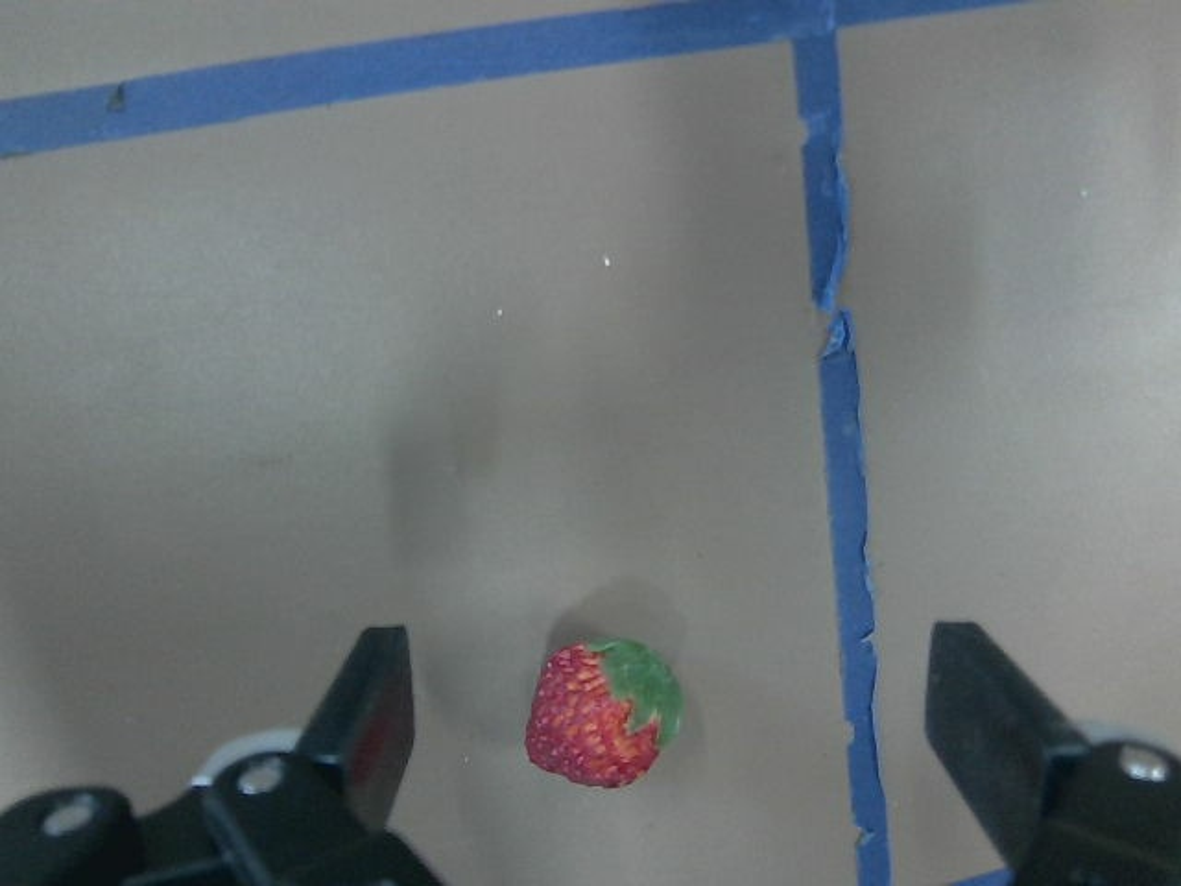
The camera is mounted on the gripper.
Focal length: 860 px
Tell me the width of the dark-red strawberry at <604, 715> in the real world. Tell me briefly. Looks like 1.3 in.
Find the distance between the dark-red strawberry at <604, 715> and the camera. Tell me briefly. Depth: 7.2 in.
